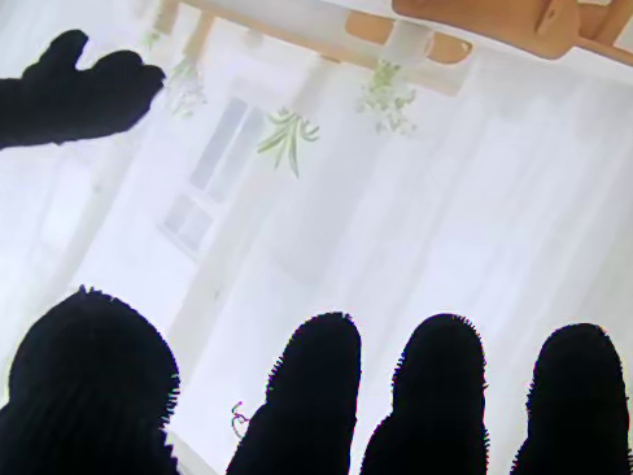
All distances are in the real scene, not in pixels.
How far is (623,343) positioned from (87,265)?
0.58 meters

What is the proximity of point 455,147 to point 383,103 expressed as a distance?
8.1 centimetres

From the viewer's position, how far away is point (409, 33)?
56.0 cm

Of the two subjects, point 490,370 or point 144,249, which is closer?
point 490,370

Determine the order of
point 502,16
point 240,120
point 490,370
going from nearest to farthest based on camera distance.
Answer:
point 490,370, point 502,16, point 240,120

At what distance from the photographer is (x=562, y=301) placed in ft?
1.44

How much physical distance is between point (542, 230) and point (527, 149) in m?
0.06

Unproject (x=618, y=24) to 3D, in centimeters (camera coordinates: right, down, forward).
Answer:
(20.0, -14.1, 45.0)

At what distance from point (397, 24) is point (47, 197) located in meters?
0.49

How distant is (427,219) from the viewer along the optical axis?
0.51 metres

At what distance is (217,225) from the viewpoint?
66.1cm

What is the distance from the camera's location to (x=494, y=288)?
470 mm

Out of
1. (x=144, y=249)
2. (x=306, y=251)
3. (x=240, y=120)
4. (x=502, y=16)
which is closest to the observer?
(x=502, y=16)

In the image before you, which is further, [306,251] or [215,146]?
[215,146]

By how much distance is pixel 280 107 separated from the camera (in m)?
0.65

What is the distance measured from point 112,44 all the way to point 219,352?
0.41 m

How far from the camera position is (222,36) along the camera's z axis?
2.429 ft

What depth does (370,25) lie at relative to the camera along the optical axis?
59.2 cm

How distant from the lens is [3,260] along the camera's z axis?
89.7cm

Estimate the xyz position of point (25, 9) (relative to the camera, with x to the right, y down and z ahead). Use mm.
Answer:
(-361, -286, 955)

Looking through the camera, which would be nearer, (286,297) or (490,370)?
(490,370)

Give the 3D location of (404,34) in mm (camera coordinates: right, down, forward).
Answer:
(71, -161, 562)

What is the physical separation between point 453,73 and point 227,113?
0.848 feet
